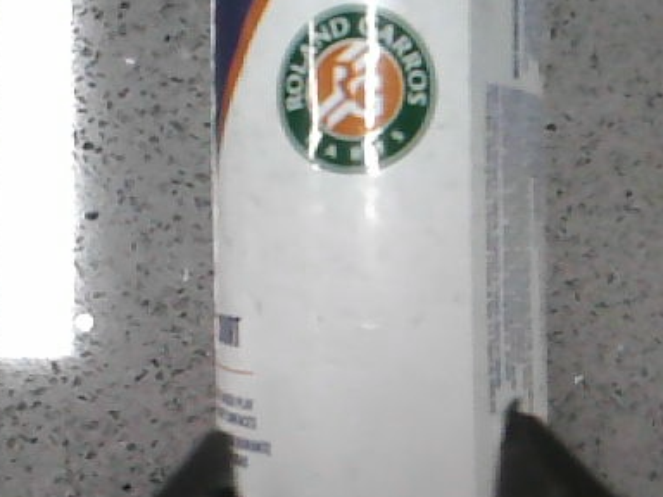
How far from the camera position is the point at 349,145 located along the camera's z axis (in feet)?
0.450

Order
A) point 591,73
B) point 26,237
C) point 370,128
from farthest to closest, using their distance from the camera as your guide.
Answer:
point 591,73 > point 26,237 > point 370,128

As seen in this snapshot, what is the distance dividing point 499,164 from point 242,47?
4.8 cm

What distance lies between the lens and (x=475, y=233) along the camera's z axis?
14.0 cm

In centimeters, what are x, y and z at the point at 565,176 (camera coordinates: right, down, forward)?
(6.5, -2.0, 23.6)

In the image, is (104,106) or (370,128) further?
(104,106)

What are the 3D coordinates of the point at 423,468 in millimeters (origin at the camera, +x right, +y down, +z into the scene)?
(15, 36, 137)

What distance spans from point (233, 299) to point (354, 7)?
53 millimetres

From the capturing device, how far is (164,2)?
0.218 m

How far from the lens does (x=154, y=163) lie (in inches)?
8.58

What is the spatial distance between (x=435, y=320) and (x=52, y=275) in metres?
0.115

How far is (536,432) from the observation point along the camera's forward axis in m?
0.108

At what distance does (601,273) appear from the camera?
23.7 centimetres

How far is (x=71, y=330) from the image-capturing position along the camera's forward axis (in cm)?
21.5

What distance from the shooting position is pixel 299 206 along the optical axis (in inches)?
5.47

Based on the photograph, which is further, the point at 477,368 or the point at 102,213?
the point at 102,213

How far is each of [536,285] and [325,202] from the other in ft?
0.136

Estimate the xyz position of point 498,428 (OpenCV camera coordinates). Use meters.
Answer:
(0.028, 0.030, 0.141)

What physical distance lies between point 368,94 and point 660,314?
0.467ft

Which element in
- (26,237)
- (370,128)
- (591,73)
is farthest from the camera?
(591,73)

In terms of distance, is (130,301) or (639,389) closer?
(130,301)

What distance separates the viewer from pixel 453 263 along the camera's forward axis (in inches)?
5.44

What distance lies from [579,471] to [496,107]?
6.7 centimetres
